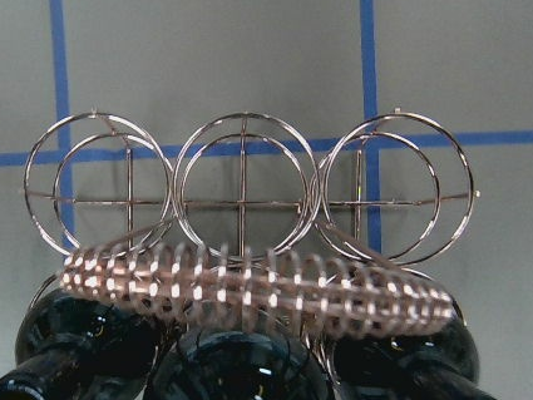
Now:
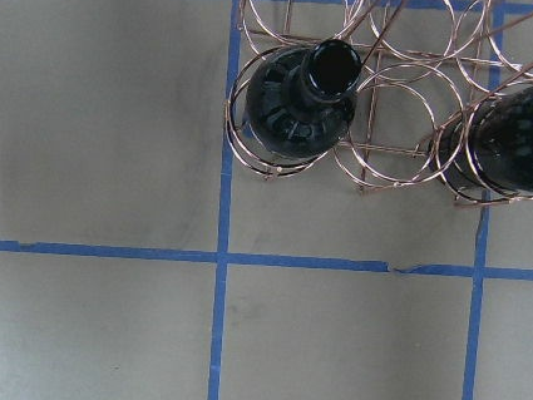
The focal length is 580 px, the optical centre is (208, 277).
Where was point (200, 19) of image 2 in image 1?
[27, 189]
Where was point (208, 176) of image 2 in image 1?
hidden
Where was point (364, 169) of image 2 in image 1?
hidden
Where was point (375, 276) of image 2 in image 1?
out of view
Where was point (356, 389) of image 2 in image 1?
out of view
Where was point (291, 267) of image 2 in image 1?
out of view
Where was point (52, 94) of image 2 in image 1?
out of view
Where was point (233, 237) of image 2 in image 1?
out of view
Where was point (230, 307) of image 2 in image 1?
out of view
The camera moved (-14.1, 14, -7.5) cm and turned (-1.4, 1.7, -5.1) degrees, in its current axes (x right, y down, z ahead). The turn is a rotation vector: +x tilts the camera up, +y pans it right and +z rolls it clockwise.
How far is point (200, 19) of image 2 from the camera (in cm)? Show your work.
Match in image 1: (27, 189)
Lens distortion: small
With the camera's turn undone = (27, 189) rotated by (1.4, -1.7, 5.1) degrees = (16, 157)
Shift in x = 16 − 200 = -184 px
Pixels from centre = 16 − 208 = -192 px
Depth = (focal length × move right − pixels from centre × move ahead) ÷ shift = (580 × (-14.1) − (-192) × (-7.5)) ÷ (-184) = (-8178 − 1440) ÷ (-184) = -9618 ÷ (-184) = 52.3 cm
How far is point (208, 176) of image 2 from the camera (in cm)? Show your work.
Match in image 1: hidden, so can't triangulate
Depth ≈ 53.3 cm
